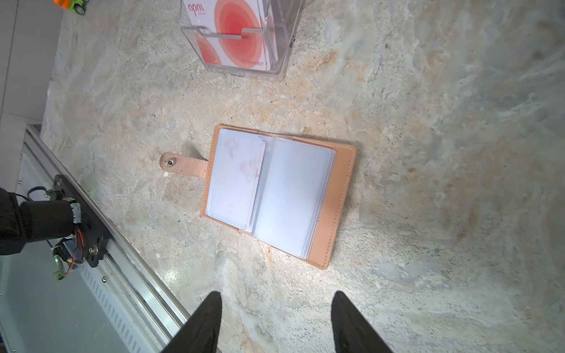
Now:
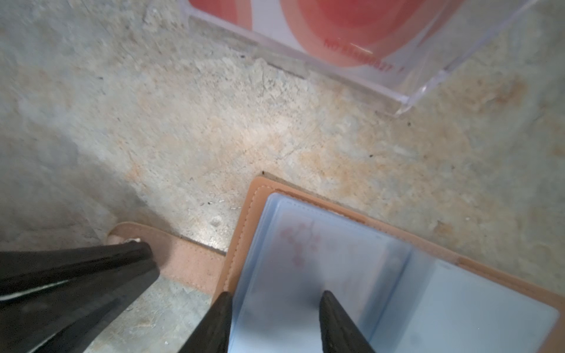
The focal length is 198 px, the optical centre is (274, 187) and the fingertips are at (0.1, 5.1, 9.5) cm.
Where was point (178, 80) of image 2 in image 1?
[204, 89]
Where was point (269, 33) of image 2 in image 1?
[226, 64]
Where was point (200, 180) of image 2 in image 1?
[211, 125]
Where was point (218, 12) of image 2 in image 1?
[211, 61]
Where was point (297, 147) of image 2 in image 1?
[243, 104]
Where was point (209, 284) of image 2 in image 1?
[204, 175]
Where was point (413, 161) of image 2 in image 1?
[289, 100]
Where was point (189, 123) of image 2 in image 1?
[207, 104]
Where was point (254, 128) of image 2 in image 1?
[228, 101]
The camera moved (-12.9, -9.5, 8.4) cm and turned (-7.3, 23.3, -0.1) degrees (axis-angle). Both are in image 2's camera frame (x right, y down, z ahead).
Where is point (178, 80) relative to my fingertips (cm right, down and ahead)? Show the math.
Same point in image 1: (204, 89)
Lens distortion: small
With the camera's turn undone = (204, 89) rotated by (7.3, -23.3, 0.1) degrees = (77, 18)
Parallax in x = 77 - 178 = -101 px
Pixels from centre = 77 - 274 = -197 px
Depth = (focal length · move right - pixels from centre · move ahead) / parallax = (198 · (-12.9) - (-197) · 8.4) / (-101) = (-2554.2 - (-1654.8)) / (-101) = -899.4 / (-101) = 8.9 cm
Right of the camera ≈ -4.3 cm
Down from the camera ≈ -4.5 cm
Offset = (right, down, depth) - fingertips = (-4.3, -4.5, 8.9) - (0.1, 5.1, 9.5) = (-4.4, -9.6, -0.6) cm
Between the fingers? no
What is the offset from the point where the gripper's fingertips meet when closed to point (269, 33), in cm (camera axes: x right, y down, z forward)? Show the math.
Same point in image 1: (226, 64)
Lens distortion: small
With the camera's turn undone = (226, 64) rotated by (7.3, -23.3, 0.1) degrees = (113, -10)
Parallax in x = 113 - 269 = -156 px
Pixels from centre = 113 - 274 = -161 px
Depth = (focal length · move right - pixels from centre · move ahead) / parallax = (198 · (-12.9) - (-161) · 8.4) / (-156) = (-2554.2 - (-1352.4)) / (-156) = -1201.8 / (-156) = 7.7 cm
Right of the camera ≈ -0.2 cm
Down from the camera ≈ -5.6 cm
Offset = (right, down, depth) - fingertips = (-0.2, -5.6, 7.7) - (0.1, 5.1, 9.5) = (-0.3, -10.7, -1.8) cm
Between the fingers? no
